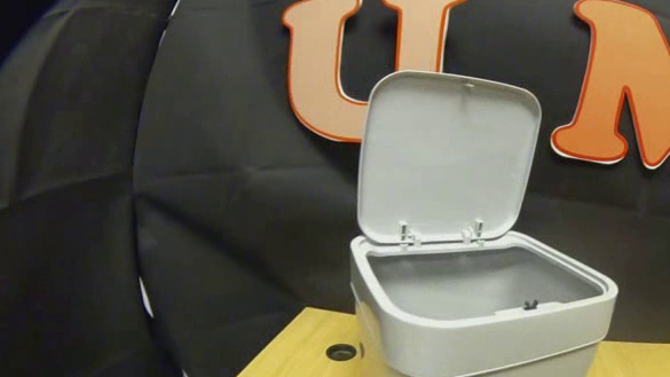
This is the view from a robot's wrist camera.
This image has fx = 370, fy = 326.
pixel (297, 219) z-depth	68.5 cm
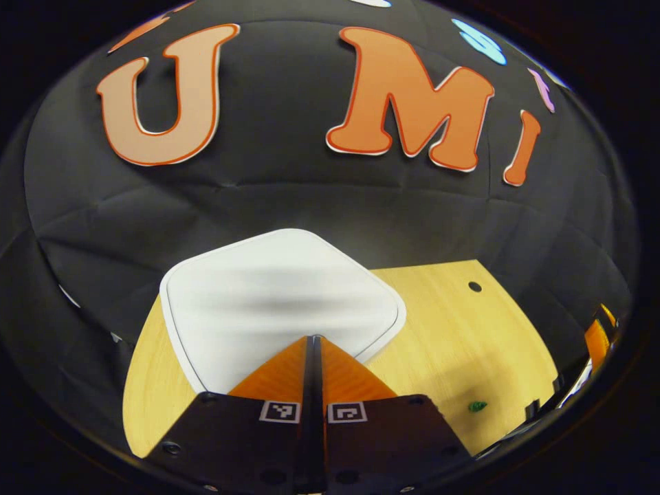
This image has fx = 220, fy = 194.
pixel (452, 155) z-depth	40.2 cm
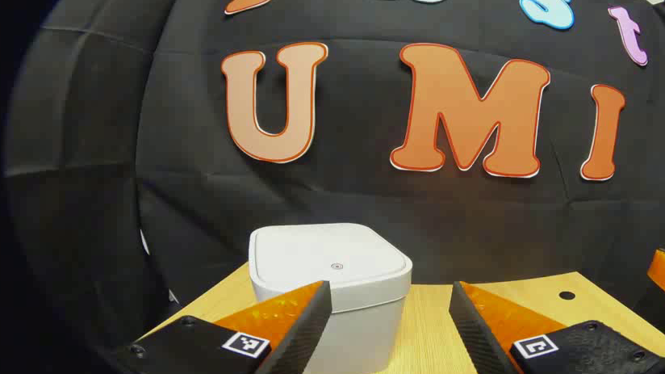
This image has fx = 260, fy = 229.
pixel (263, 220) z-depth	56.3 cm
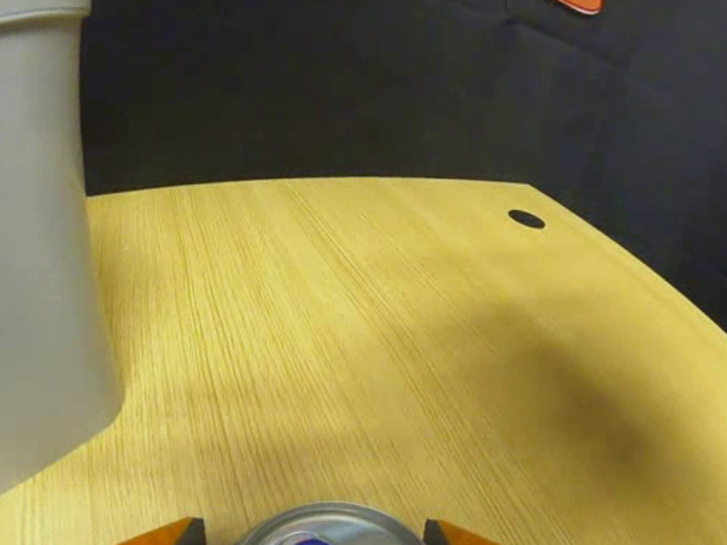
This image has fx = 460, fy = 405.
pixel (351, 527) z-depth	10.5 cm
